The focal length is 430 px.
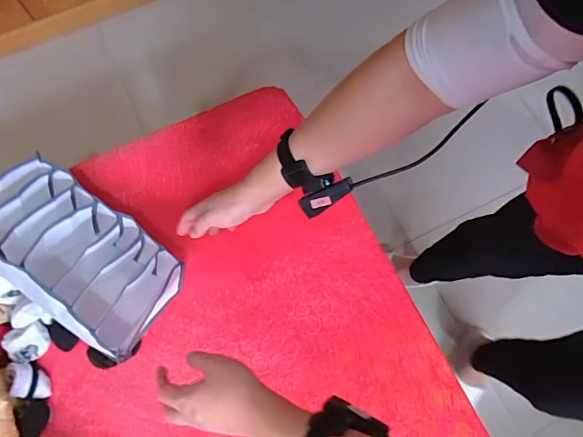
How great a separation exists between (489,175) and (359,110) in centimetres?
96.9

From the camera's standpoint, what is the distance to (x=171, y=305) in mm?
807

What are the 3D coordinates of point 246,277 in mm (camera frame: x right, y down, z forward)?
(-90, 110, 819)

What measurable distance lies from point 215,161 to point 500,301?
3.148 ft

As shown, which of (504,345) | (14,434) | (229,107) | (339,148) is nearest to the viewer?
(339,148)

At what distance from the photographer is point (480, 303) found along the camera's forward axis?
132.7 centimetres

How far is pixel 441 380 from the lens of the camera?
79.2 centimetres

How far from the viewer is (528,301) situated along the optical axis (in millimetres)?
1292

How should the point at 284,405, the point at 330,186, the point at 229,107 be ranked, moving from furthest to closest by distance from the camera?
the point at 229,107 > the point at 330,186 > the point at 284,405

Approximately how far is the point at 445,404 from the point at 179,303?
511 millimetres

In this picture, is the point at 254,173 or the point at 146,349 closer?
the point at 254,173

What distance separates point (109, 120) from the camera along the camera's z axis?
1.650 meters

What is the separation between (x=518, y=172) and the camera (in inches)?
49.73

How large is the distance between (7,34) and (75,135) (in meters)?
0.413

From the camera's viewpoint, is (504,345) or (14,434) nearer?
(14,434)

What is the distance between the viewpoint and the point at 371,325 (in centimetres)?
80.6

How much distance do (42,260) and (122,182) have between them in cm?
20.4

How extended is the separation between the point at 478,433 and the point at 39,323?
2.612ft

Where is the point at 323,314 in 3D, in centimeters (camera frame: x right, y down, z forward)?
(5.6, 17.7, 81.4)

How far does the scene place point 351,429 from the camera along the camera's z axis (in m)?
0.415

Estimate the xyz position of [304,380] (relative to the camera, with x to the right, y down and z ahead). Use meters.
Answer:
(0.020, 0.290, 0.793)

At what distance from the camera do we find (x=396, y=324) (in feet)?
2.645

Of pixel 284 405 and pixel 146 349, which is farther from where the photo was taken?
pixel 146 349
